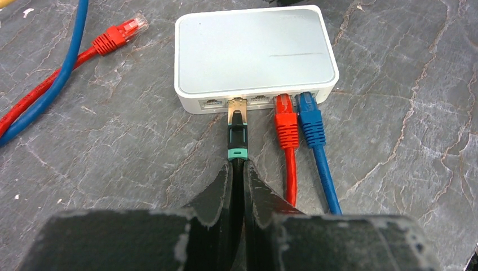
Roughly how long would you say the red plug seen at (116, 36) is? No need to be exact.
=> 0.05 m
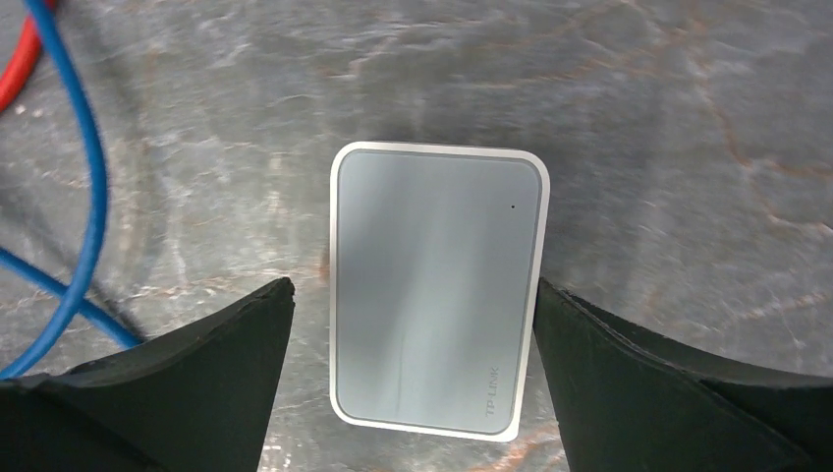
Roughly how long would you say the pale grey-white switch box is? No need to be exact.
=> 0.10 m
